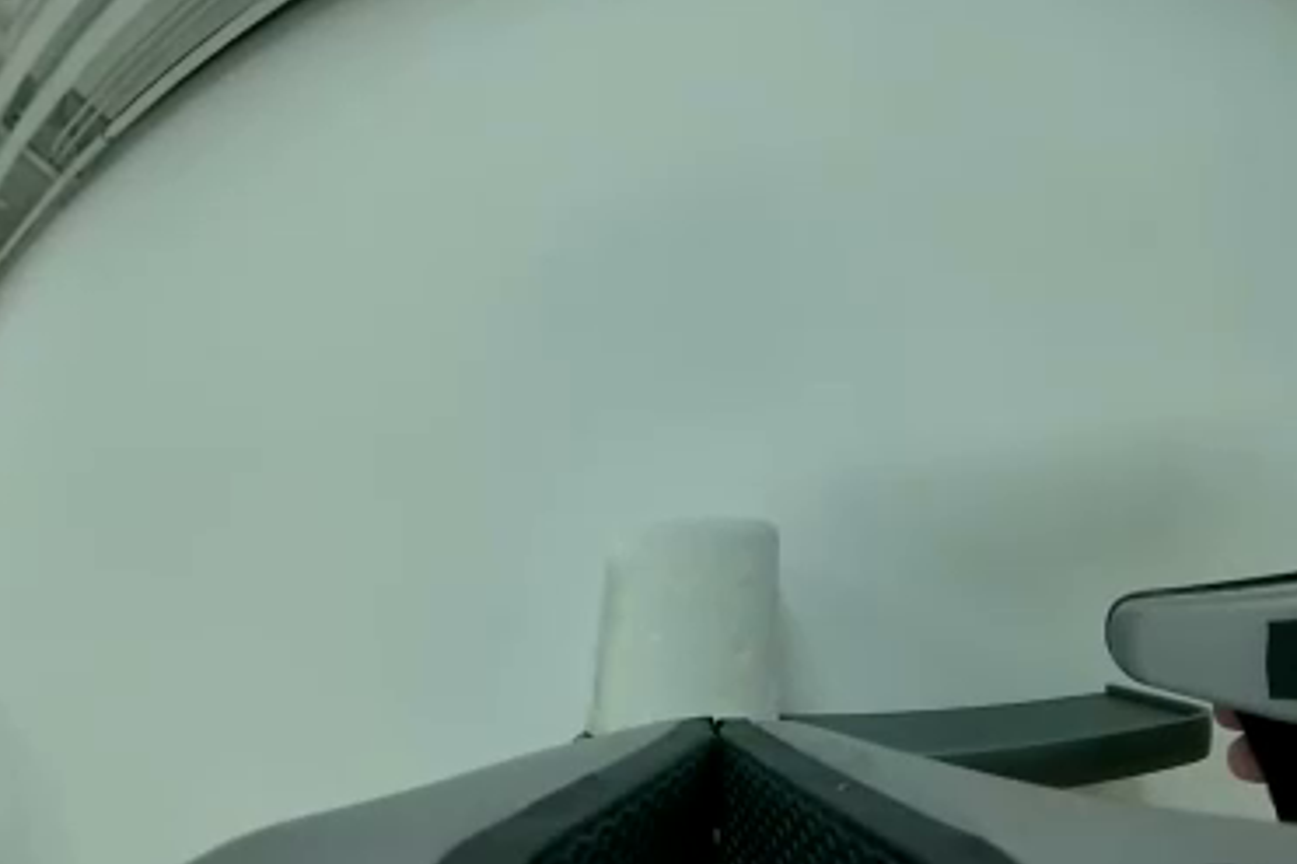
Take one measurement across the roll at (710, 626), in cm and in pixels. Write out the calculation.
Physical size ≈ 8.1 cm
Endpoints: (599, 626), (781, 626)
Size in the image = 781 − 599 = 182 px
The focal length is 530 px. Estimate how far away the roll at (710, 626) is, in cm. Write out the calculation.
Depth = focal length × physical size / size in the image = 530 × 8.1 / 182 = 23.6 cm
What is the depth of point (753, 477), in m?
0.34
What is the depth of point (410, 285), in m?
0.46
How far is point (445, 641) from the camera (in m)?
0.35
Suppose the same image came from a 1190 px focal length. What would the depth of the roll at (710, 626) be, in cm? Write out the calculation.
Depth = focal length × physical size / size in the image = 1190 × 8.1 / 182 = 53.0 cm
